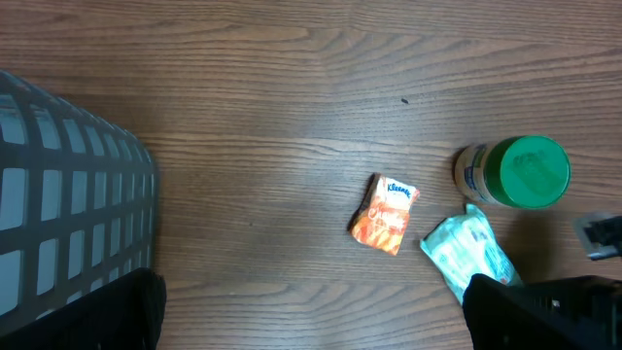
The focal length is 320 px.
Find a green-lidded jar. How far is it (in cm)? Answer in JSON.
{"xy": [512, 171], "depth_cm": 27.6}
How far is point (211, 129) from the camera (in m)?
0.348
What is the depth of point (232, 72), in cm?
34.8
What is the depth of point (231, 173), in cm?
34.9
